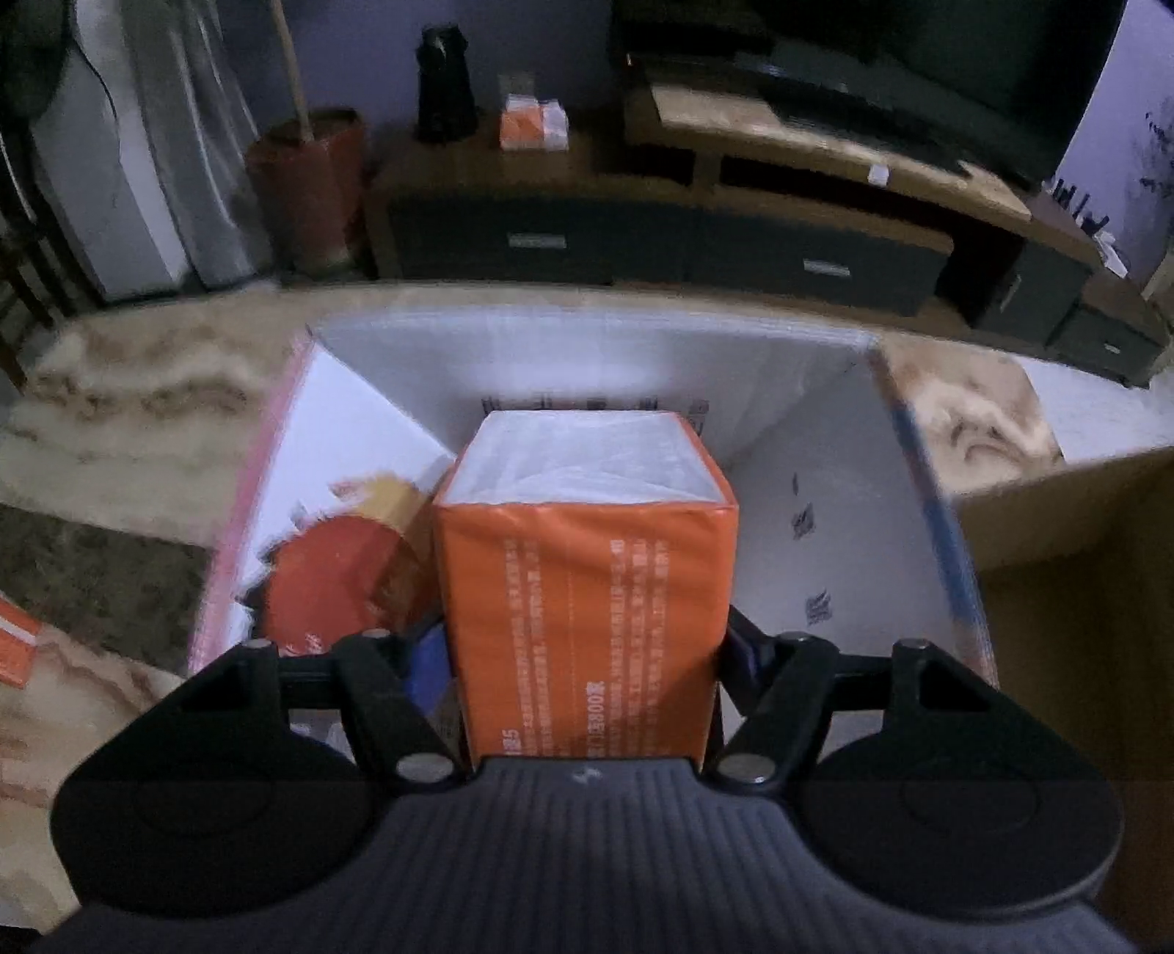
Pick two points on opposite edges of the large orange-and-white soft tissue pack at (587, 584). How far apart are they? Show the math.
True size ~ 5.2 cm
Endpoints: (442, 583), (730, 586)
Apparent size = sqrt((730 - 442)**2 + (586 - 583)**2) = 288 px
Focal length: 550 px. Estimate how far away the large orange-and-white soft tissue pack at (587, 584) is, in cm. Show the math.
Distance = focal length * true size / apparent size = 550 * 5.2 / 288 = 9.9 cm
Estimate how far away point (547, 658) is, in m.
0.101
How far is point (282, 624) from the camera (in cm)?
12.4
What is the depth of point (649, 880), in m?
0.041
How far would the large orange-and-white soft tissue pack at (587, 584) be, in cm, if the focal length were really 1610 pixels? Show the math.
Distance = focal length * true size / apparent size = 1610 * 5.2 / 288 = 29.1 cm
